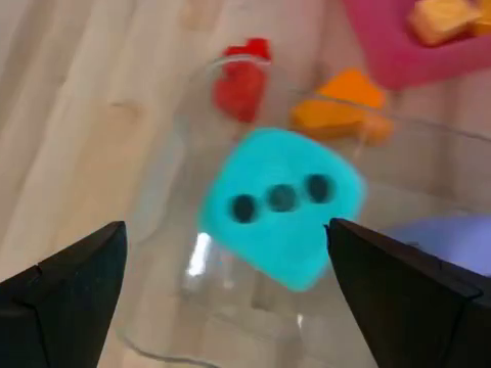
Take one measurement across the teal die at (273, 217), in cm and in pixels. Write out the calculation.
Physical size ≈ 7.9 cm
Endpoints: (247, 260), (318, 144)
Size in pixels = √((318 − 247)² + (260 − 144)²) = 136 px
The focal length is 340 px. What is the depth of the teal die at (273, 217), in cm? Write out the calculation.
Depth = focal length × physical size / size in pixels = 340 × 7.9 / 136 = 19.8 cm
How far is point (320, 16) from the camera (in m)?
0.312
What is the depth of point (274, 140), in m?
0.199
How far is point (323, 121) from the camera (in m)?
0.255
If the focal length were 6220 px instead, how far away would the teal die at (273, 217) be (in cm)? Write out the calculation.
Depth = focal length × physical size / size in pixels = 6220 × 7.9 / 136 = 361.3 cm
